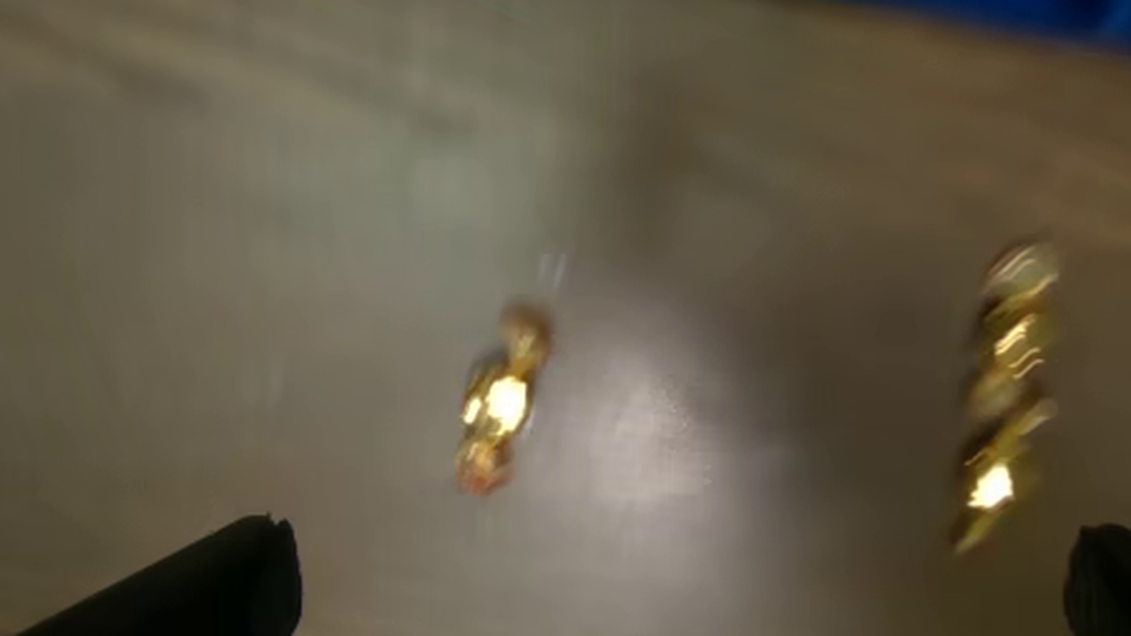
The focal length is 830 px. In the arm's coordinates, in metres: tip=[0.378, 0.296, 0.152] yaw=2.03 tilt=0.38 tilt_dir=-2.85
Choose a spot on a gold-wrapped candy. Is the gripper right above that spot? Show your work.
Gold-wrapped candy: pixel (498, 403)
Where the gripper would land: (663, 301)
Gap right in the picture: about -0.052 m
Gap up in the picture: about -0.033 m
Picture right, in the arm's axes = (cos(yaw), sin(yaw)) = (cos(2.03), sin(2.03)) = (-0.443, 0.896)
Picture up, in the arm's axes = (-sin(yaw), cos(yaw)) = (-0.896, -0.443)
Move = gap right * picture right + gap up * picture up = -0.052 * (-0.443, 0.896) + (-0.033) * (-0.896, -0.443) = (0.053, -0.032) m
Goal = tip + move = (0.378, 0.296) + (0.053, -0.032) = (0.431, 0.264) m
Distance to move = sqrt(0.053^2 + (-0.032)^2) = 0.062 m
Lined up (within 0.02 m)? 0.062 >= 0.02, so no
